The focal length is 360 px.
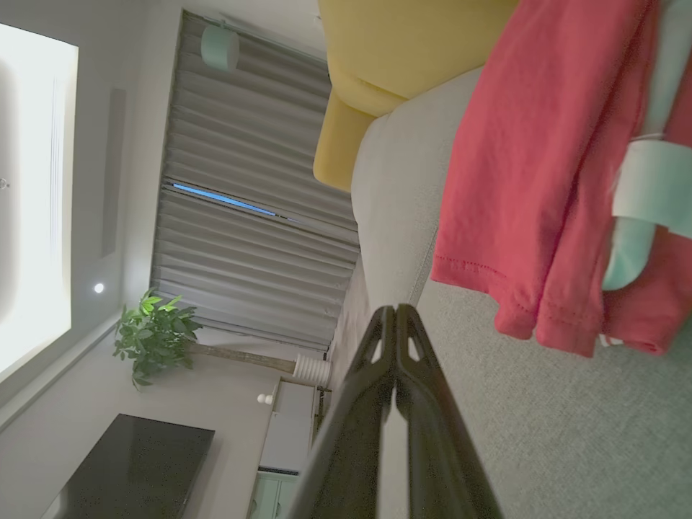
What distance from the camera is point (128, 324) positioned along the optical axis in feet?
10.79

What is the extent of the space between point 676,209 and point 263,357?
366.0cm

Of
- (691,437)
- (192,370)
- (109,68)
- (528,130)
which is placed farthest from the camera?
(192,370)

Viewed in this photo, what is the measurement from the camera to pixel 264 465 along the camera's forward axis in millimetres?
2298

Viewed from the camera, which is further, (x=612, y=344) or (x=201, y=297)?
(x=201, y=297)

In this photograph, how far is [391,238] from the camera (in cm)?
70.7

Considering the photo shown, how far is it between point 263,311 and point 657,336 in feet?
13.71

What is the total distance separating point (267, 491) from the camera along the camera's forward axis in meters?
2.15

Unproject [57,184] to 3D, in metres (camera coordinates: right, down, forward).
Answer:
(-2.081, -0.539, 2.826)

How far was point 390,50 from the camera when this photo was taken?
33.21 inches

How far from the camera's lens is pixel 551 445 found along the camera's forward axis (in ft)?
0.49

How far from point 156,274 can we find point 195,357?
1015 mm

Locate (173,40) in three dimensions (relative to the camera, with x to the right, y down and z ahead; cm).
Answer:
(-144.3, -184.1, 328.1)

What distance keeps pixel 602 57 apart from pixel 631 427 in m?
0.14

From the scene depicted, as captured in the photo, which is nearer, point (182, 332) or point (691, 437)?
point (691, 437)

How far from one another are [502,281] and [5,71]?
10.387 feet

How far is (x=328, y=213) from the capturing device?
12.370 ft

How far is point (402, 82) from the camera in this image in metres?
1.14

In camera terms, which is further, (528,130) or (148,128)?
(148,128)

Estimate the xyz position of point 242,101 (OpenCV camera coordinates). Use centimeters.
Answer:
(-92.7, -142.8, 347.7)

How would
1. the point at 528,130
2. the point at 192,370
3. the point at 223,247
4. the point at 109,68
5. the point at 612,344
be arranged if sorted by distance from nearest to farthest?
the point at 612,344 → the point at 528,130 → the point at 109,68 → the point at 192,370 → the point at 223,247

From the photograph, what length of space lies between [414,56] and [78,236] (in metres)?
3.39

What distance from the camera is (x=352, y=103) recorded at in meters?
2.34
